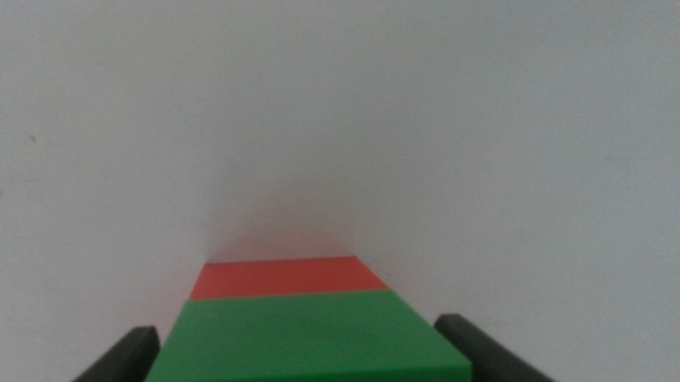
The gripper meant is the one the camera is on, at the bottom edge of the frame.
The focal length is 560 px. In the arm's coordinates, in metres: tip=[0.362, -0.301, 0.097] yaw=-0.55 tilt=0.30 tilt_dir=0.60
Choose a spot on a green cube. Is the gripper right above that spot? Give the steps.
Green cube: at (305, 367)
Where the gripper would land: (304, 366)
Gap right in the picture: about -0.004 m
Gap up in the picture: about 0.010 m
Picture right, in the arm's axes = (cos(yaw), sin(yaw)) = (cos(-0.55), sin(-0.55)) = (0.853, -0.523)
Picture up, in the arm's axes = (-sin(yaw), cos(yaw)) = (0.523, 0.853)
Move = gap right * picture right + gap up * picture up = -0.004 * (0.853, -0.523) + 0.010 * (0.523, 0.853) = (0.002, 0.011) m
Target = tip + move = (0.362, -0.301) + (0.002, 0.011) = (0.364, -0.290) m
Distance to move = sqrt(0.002^2 + 0.011^2) = 0.011 m
Lined up (within 0.02 m)? 0.011 < 0.02, so yes
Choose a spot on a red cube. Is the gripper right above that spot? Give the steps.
Red cube: at (287, 276)
Where the gripper would land: (304, 366)
Gap right in the picture: about 0.001 m
Gap up in the picture: about 0.012 m
Picture right, in the arm's axes = (cos(yaw), sin(yaw)) = (cos(-0.55), sin(-0.55)) = (0.853, -0.523)
Picture up, in the arm's axes = (-sin(yaw), cos(yaw)) = (0.523, 0.853)
Move = gap right * picture right + gap up * picture up = 0.001 * (0.853, -0.523) + 0.012 * (0.523, 0.853) = (0.007, 0.010) m
Target = tip + move = (0.362, -0.301) + (0.007, 0.010) = (0.369, -0.291) m
Distance to move = sqrt(0.007^2 + 0.010^2) = 0.012 m
Lined up (within 0.02 m)? 0.012 < 0.02, so yes
